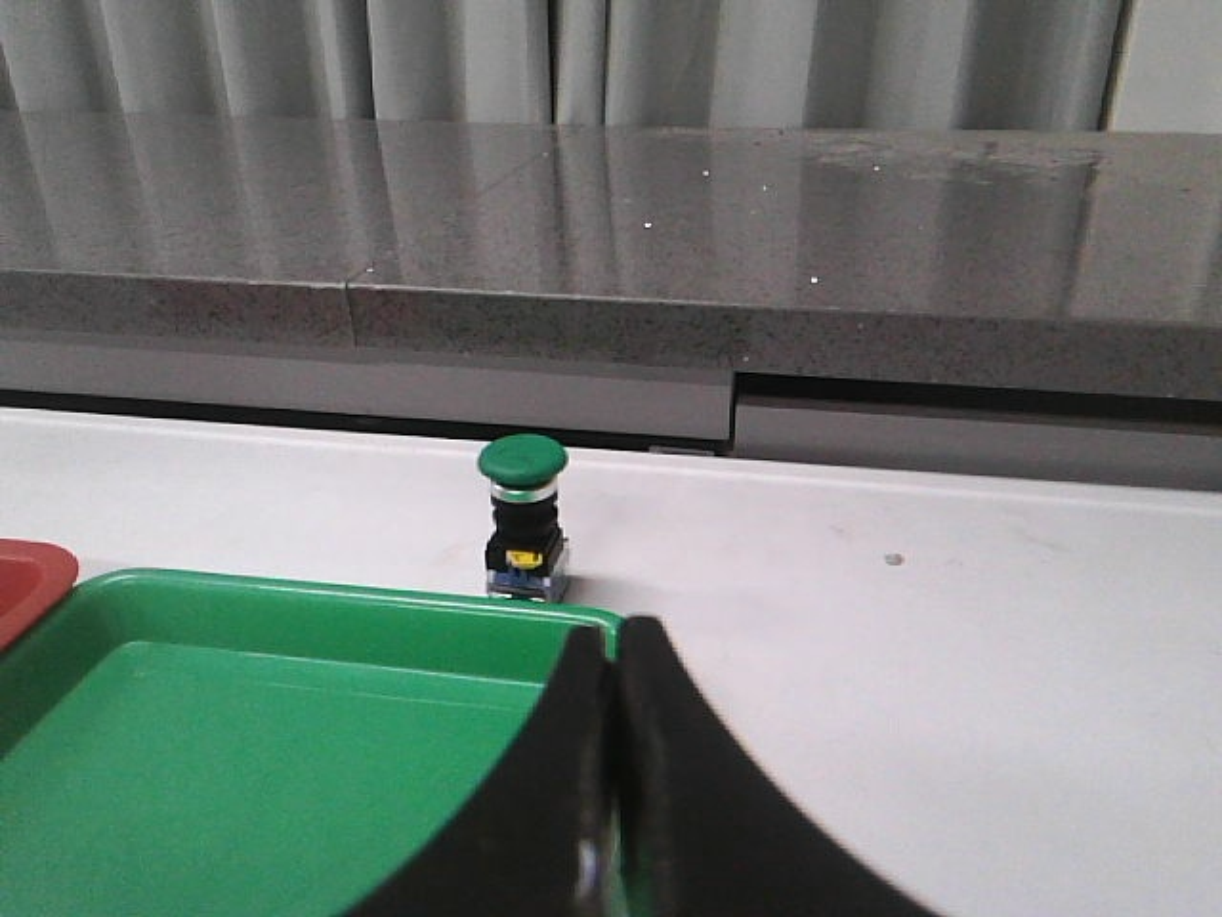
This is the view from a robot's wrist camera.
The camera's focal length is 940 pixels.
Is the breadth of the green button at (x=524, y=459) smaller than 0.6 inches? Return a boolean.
false
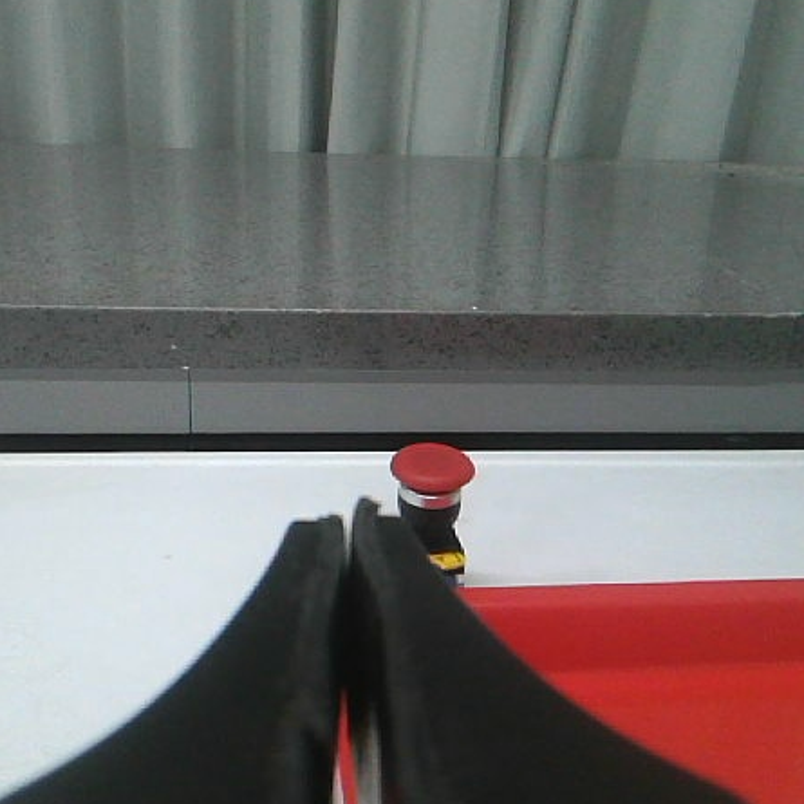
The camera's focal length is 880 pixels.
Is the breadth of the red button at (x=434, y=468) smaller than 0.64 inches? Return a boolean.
false
